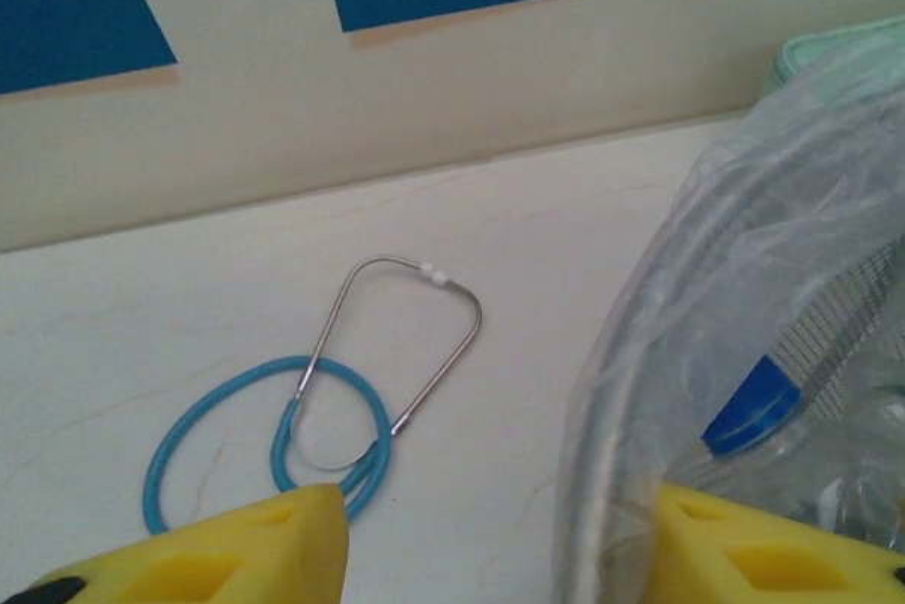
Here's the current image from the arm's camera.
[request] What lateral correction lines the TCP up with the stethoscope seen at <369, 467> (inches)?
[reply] Left by 2.7 inches.
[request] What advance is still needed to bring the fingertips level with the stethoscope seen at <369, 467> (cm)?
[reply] 21.9 centimeters.
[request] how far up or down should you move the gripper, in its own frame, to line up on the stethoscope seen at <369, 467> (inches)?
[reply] Down by 7.4 inches.
